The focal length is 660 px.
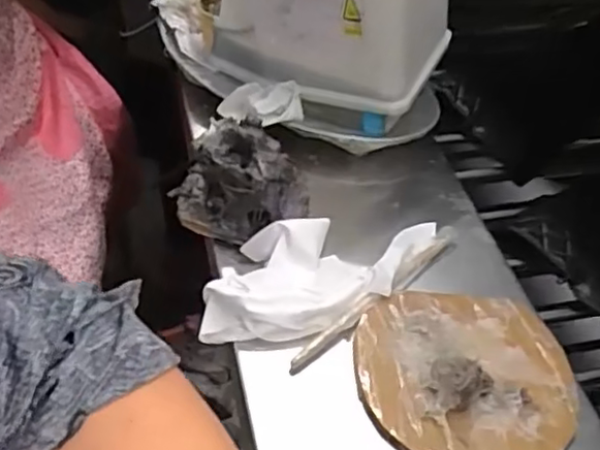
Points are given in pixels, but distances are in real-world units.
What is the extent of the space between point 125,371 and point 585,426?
12.61 inches

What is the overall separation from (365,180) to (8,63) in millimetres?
577

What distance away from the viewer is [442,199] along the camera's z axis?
2.005ft

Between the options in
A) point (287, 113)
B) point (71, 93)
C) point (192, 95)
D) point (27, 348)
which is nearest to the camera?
point (27, 348)

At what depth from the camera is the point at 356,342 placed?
18.57 inches

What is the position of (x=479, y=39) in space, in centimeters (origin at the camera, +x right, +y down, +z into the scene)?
(18.2, -18.6, 68.6)

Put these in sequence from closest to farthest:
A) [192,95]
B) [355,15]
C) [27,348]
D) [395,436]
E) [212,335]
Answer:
[27,348]
[395,436]
[212,335]
[355,15]
[192,95]

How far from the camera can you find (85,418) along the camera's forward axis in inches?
10.76

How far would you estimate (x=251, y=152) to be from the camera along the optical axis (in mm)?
537

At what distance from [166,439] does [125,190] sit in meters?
1.117

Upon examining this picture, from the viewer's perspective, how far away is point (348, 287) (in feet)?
1.638

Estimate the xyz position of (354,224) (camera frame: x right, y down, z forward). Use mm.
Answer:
(56, 0, 681)

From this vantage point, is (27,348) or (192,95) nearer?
(27,348)

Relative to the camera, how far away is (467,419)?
1.407 ft

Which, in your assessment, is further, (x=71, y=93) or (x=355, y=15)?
(x=71, y=93)

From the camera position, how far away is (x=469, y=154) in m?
0.732

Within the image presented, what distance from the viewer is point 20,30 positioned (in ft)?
3.195

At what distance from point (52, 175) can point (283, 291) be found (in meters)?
0.604

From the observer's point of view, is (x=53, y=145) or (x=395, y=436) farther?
(x=53, y=145)

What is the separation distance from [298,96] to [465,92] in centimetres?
20.8

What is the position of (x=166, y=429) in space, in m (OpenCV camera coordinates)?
(-0.057, 0.088, 0.280)

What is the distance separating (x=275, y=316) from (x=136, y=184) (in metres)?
0.930

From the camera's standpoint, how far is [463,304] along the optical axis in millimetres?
512
